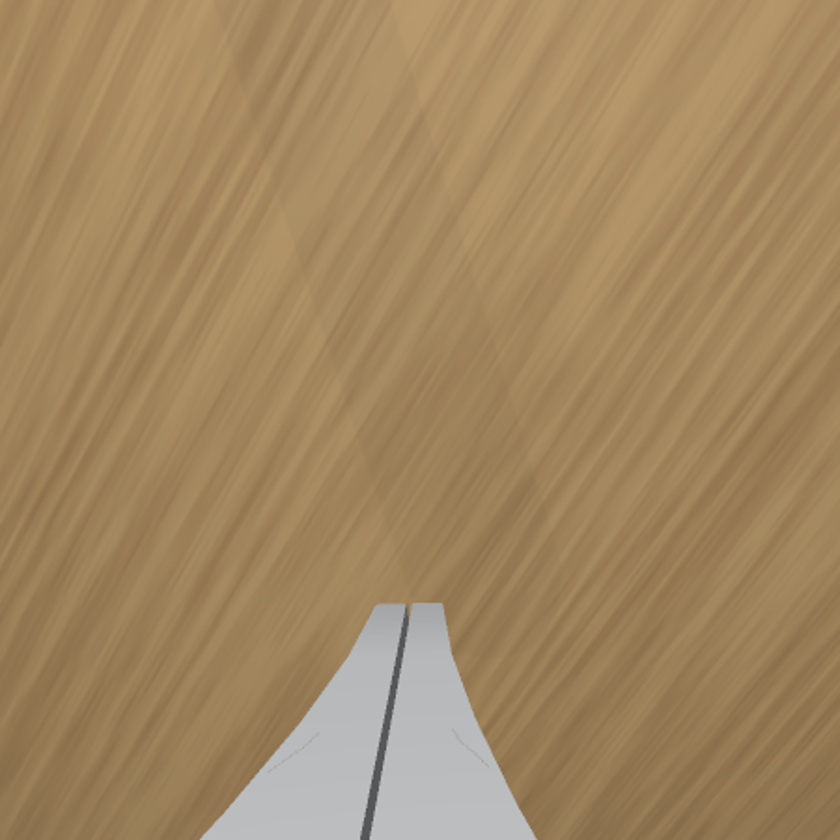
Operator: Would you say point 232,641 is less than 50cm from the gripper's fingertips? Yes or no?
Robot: yes
